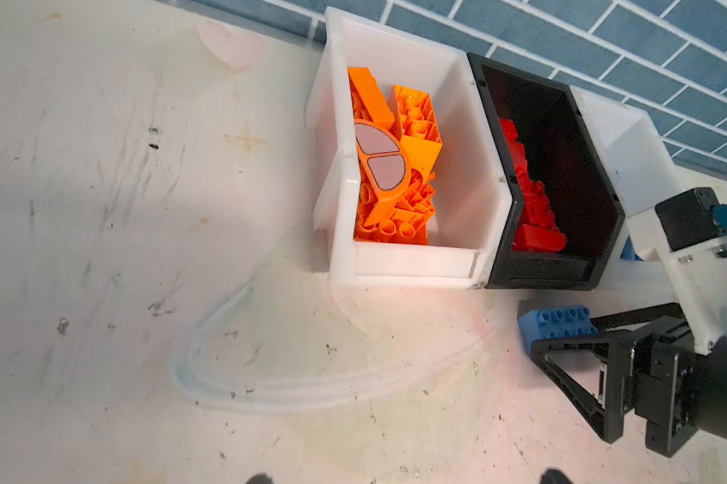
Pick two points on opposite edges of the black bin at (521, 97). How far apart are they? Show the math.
Actual size ~ 18.5 cm
Edges: (540, 77), (558, 288)
Size in pixels = sqrt((558 - 540)**2 + (288 - 77)**2) = 212 px
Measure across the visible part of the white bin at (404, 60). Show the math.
Actual size ~ 18.5 cm
Edges: (406, 285), (410, 35)
Size in pixels = sqrt((410 - 406)**2 + (285 - 35)**2) = 250 px
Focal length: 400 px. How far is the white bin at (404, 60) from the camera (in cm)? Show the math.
Distance from the camera = focal length * actual size / size in pixels = 400 * 18.5 / 250 = 29.6 cm
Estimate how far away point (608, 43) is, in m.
0.459
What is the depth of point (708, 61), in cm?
49.9
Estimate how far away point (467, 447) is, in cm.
27.4
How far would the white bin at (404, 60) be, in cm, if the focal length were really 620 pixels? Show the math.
Distance from the camera = focal length * actual size / size in pixels = 620 * 18.5 / 250 = 45.9 cm
